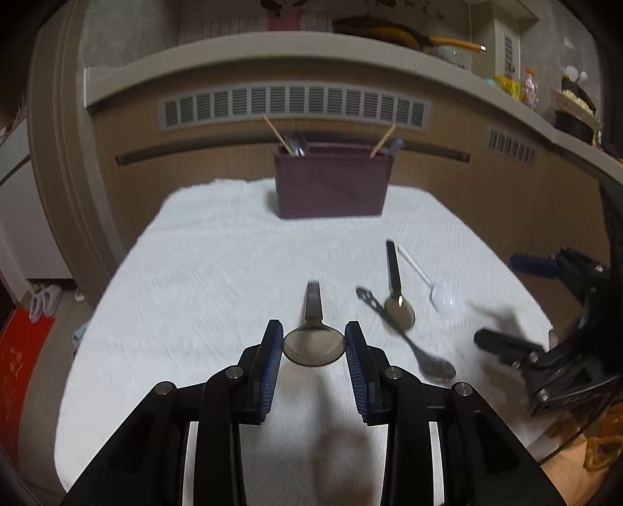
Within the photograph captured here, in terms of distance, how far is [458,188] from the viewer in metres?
0.54

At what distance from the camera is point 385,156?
334 mm

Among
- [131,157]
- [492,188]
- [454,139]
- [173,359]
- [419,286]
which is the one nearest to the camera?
[173,359]

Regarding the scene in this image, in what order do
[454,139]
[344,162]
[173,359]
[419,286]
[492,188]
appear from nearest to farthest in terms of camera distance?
[173,359] < [419,286] < [344,162] < [454,139] < [492,188]

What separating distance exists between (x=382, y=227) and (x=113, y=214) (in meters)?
0.65

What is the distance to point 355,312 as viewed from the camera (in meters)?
0.23

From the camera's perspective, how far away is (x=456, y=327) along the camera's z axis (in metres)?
0.21

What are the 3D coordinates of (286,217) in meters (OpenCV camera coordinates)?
(-0.040, -0.071, 0.369)

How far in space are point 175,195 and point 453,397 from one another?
0.55 m

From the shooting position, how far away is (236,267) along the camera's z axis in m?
0.28

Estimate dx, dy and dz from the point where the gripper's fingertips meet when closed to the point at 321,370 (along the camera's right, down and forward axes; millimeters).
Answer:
(7, 52, 50)

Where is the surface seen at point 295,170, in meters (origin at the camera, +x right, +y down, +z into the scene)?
(-0.024, -0.131, 0.323)

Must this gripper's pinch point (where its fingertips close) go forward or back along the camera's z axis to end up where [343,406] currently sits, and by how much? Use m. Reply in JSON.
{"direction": "forward", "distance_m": 0.025}

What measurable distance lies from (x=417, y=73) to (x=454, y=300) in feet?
1.46

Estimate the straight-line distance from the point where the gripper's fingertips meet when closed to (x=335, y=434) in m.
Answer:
0.09

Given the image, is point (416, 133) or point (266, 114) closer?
point (266, 114)

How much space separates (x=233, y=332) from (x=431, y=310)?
203mm

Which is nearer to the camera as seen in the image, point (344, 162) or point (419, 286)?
point (419, 286)

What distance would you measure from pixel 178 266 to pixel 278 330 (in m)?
0.22

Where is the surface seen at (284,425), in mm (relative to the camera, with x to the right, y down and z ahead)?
(-20, 115, 142)

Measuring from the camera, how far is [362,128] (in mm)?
438

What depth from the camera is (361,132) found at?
44.4 centimetres

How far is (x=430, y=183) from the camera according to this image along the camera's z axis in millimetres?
527

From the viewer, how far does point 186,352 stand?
18.1cm

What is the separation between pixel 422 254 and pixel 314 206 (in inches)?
6.99

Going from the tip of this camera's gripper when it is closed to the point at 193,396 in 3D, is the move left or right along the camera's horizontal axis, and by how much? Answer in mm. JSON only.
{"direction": "left", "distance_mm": 41}

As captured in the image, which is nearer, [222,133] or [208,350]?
[208,350]
